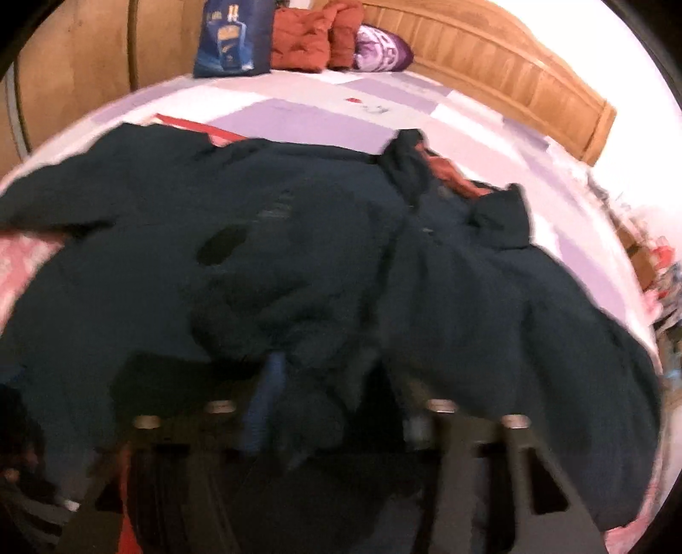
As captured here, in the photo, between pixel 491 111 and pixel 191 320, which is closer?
pixel 191 320

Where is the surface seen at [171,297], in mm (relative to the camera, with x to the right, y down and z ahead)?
(-97, 7, 132)

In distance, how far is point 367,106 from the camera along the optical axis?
516 millimetres

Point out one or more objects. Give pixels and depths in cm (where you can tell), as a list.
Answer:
- bed [323,124]: 39.6 cm
- headboard [511,72]
- collar [498,212]: 22.7 cm
- blue bag [232,38]

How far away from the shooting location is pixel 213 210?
0.186 m

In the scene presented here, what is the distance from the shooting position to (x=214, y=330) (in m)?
0.121

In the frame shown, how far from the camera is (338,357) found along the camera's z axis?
122 millimetres

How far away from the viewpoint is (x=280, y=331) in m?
0.126

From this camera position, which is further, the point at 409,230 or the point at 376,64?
the point at 376,64

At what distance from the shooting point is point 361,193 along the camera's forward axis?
220 mm

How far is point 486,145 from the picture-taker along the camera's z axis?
1.786 ft

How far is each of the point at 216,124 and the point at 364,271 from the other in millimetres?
403

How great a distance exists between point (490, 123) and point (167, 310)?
122.7 cm

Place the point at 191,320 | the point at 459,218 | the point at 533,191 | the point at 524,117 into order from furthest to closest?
the point at 524,117 → the point at 533,191 → the point at 459,218 → the point at 191,320

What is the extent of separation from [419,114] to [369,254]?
0.627 metres

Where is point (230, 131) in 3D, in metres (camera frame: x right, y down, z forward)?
(-0.167, -0.246, 0.336)

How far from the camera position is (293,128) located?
0.367 metres

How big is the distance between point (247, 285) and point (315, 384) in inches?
2.44
